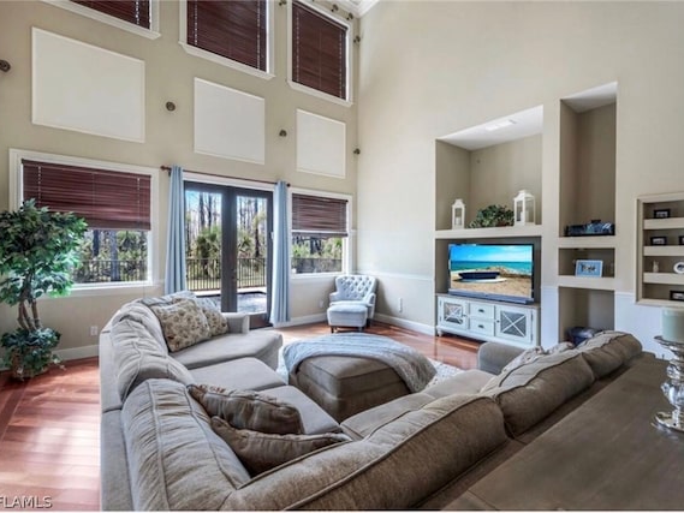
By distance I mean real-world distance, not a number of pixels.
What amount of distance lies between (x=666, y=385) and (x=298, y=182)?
5.38 meters

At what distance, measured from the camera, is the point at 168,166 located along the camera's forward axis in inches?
182

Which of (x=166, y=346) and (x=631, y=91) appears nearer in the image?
(x=166, y=346)

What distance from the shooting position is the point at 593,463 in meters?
0.81

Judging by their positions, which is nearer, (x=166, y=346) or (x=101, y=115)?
(x=166, y=346)

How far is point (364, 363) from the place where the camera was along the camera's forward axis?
2.49 meters

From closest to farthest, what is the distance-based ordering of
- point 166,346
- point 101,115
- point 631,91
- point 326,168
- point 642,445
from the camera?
point 642,445
point 166,346
point 631,91
point 101,115
point 326,168

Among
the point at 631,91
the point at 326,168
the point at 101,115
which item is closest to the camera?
the point at 631,91

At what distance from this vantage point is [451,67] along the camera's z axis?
4.92m

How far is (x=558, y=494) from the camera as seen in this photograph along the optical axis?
0.71 meters

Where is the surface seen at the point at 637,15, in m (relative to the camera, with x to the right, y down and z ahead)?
(3.00, -2.45, 3.30)

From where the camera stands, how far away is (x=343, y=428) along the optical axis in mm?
1676

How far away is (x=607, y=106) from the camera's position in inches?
156

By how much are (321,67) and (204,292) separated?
449 centimetres

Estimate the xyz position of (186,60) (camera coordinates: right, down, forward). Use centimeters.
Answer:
(-218, -277, 478)

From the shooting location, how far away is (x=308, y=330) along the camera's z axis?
5467 mm

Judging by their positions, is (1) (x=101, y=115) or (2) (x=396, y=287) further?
(2) (x=396, y=287)

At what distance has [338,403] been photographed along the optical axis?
7.59ft

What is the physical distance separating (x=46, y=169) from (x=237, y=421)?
4369 mm

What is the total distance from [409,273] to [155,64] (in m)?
4.73

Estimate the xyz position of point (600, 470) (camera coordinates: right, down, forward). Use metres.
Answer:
(0.62, 0.52, 0.79)

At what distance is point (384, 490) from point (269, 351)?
2478 millimetres

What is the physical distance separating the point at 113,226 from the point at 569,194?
18.6ft
